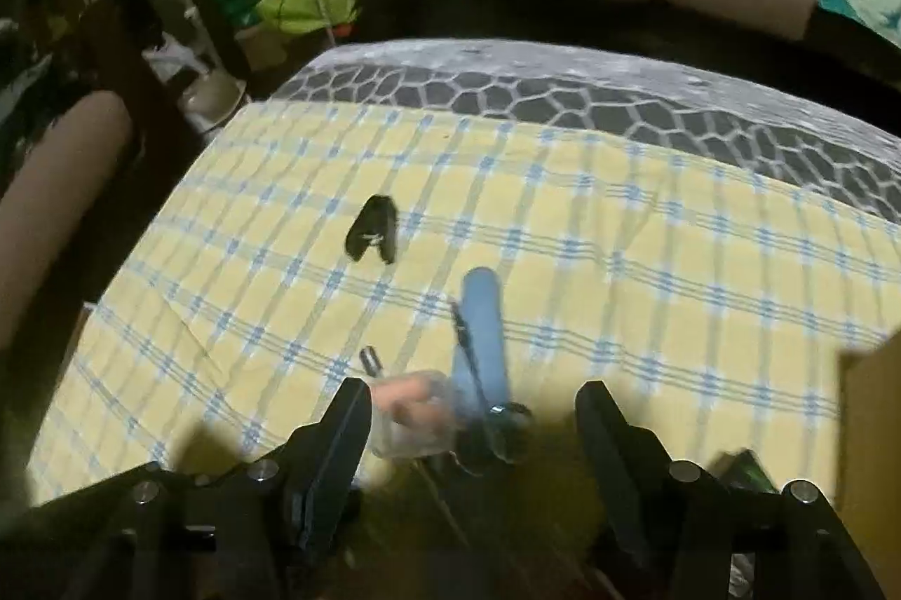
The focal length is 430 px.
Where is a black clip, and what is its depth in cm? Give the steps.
Location: (376, 224)
Edge pixels: (350, 228), (396, 229)
Size in pixels = sqrt((396 - 350)^2 + (229 - 228)^2) = 46 px
Real size ≈ 2.5 cm
Depth = focal length * real size / size in pixels = 430 * 2.5 / 46 = 23.4 cm
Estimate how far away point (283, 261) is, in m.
0.24
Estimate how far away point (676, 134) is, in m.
0.26
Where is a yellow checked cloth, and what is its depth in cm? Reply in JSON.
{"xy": [707, 287], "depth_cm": 19.4}
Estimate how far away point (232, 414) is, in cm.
18.7
